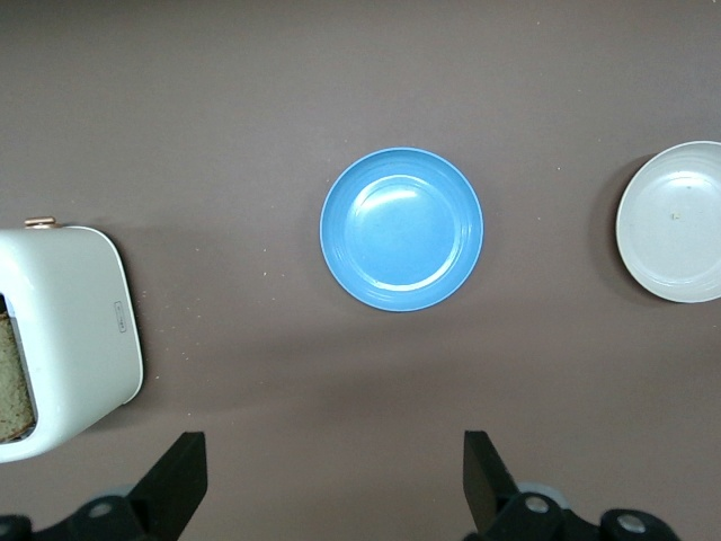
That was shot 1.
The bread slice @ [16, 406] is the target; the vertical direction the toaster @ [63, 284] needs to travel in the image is down.
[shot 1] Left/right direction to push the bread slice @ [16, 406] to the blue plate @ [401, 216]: right.
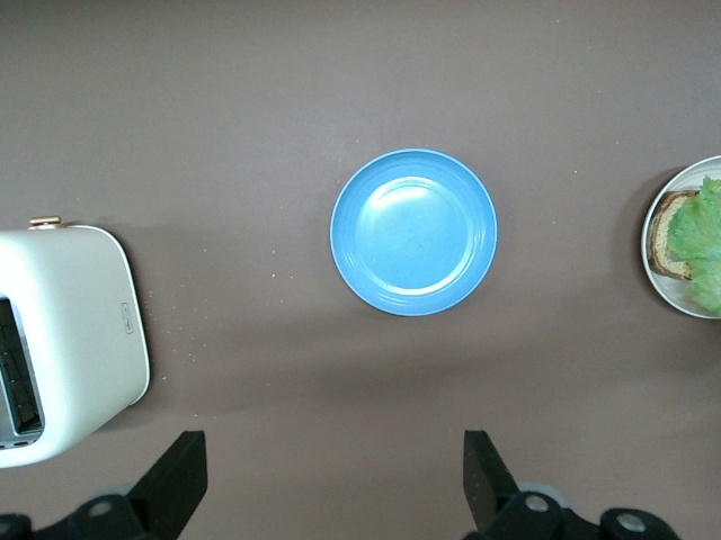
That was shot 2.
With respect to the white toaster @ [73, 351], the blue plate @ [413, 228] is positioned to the right in the frame.
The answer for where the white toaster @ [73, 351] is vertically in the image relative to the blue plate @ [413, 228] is down.
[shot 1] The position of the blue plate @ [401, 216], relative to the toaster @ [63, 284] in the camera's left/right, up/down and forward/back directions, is 34.6 cm to the right, 8.2 cm up and 11.3 cm forward.
